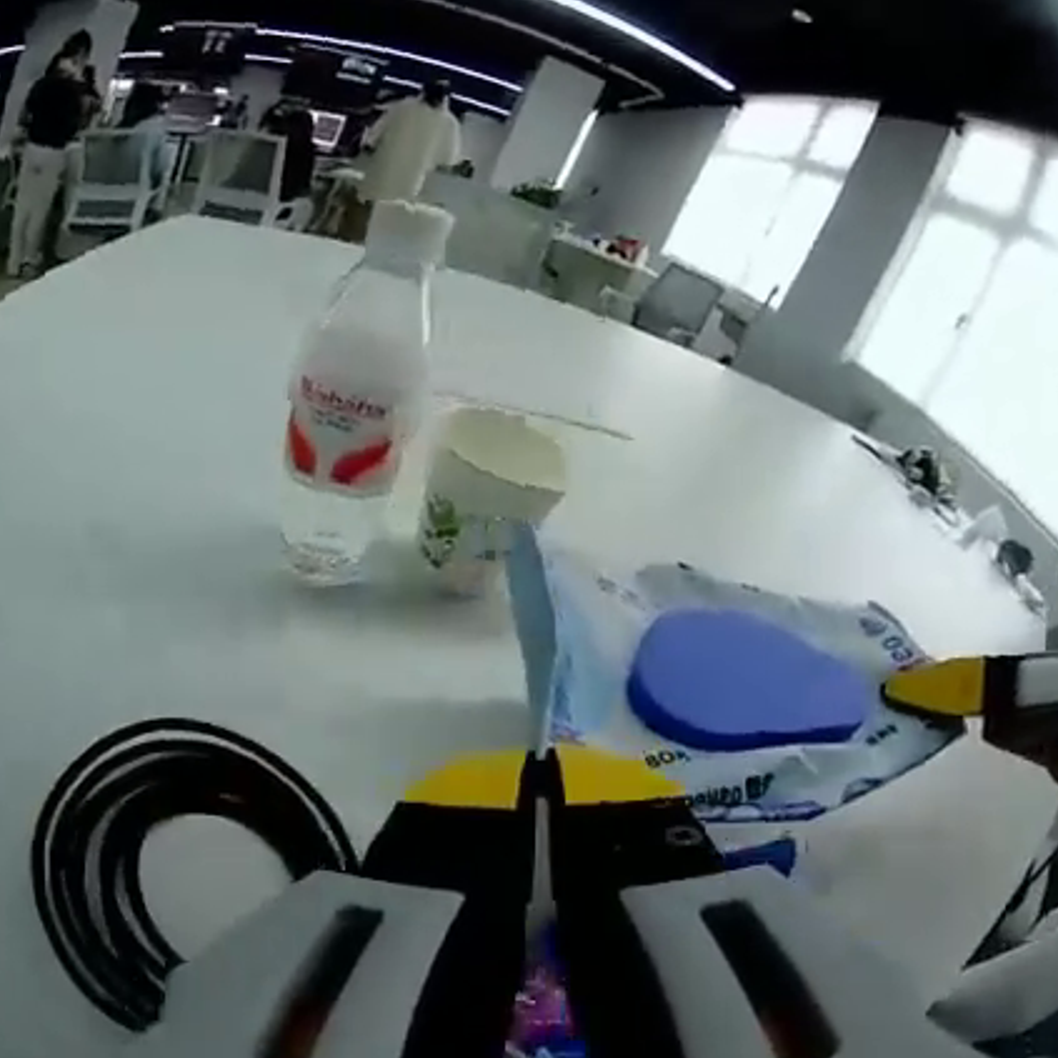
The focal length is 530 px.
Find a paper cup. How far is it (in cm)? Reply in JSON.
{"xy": [493, 481], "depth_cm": 22.8}
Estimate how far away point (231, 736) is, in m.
0.156
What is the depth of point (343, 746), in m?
0.184
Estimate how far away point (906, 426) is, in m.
2.093
